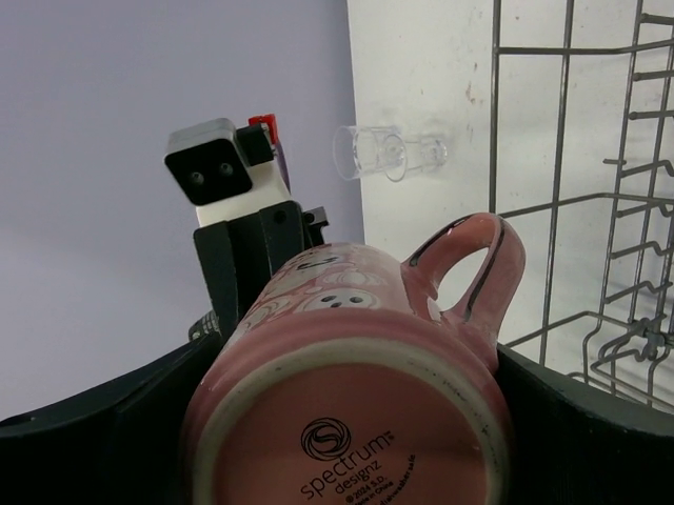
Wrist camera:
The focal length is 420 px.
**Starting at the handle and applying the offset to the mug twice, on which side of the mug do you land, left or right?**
left

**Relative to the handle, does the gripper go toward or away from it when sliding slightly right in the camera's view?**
toward

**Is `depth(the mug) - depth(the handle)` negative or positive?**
negative

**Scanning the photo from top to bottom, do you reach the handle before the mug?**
yes

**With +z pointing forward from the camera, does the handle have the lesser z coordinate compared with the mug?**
no

